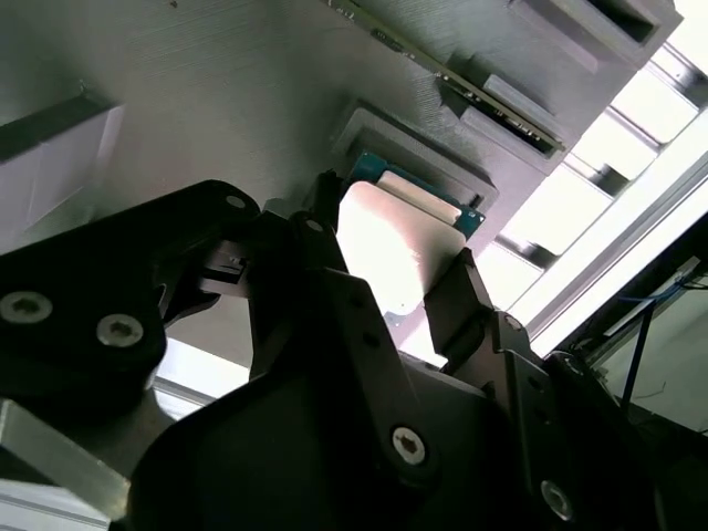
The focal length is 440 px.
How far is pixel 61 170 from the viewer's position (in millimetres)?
131

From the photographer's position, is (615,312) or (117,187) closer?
(117,187)

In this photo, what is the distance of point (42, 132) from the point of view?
11.7 centimetres

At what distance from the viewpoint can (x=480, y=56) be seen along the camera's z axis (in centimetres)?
13.8

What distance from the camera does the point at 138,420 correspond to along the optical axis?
0.06 m

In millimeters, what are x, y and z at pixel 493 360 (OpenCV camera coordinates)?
(34, 23, 106)

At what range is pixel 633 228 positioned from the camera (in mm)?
179

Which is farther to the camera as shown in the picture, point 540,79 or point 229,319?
point 229,319

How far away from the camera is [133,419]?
62 millimetres

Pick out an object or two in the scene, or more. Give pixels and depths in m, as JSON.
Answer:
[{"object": "cpu", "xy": [402, 228], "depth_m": 0.141}]

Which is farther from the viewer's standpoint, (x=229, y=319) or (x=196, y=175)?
(x=229, y=319)

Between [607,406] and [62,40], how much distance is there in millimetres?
184

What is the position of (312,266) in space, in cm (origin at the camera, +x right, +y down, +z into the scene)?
(-0.9, 0.1, 9.7)

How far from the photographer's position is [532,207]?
174 millimetres

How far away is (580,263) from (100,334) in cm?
18.5

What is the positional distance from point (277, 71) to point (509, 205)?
0.315 feet

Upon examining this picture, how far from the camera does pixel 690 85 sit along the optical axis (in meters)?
0.15

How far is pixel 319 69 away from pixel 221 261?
0.241ft
